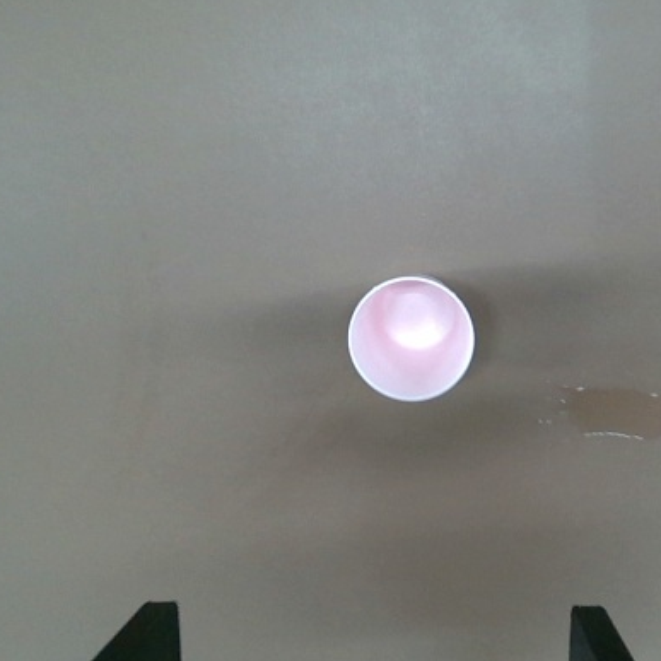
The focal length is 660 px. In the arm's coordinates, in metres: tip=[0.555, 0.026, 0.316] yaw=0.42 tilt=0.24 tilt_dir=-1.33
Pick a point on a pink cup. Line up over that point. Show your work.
Pink cup: at (410, 339)
Where the gripper would land: (424, 316)
Offset right in the image ≈ -0.009 m
Offset up in the image ≈ -0.016 m
Image right, in the arm's axes = (cos(yaw), sin(yaw)) = (cos(0.42), sin(0.42)) = (0.913, 0.408)
Image up, in the arm's axes = (-sin(yaw), cos(yaw)) = (-0.408, 0.913)
Move = offset right × image right + offset up × image up = -0.009 × (0.913, 0.408) + (-0.016) × (-0.408, 0.913) = (-0.002, -0.018) m
Target = tip + move = (0.555, 0.026) + (-0.002, -0.018) = (0.553, 0.008) m
Distance to move = √((-0.002)² + (-0.018)²) = 0.018 m
Lined up before the move (within 0.02 m)? 0.018 < 0.02, so yes
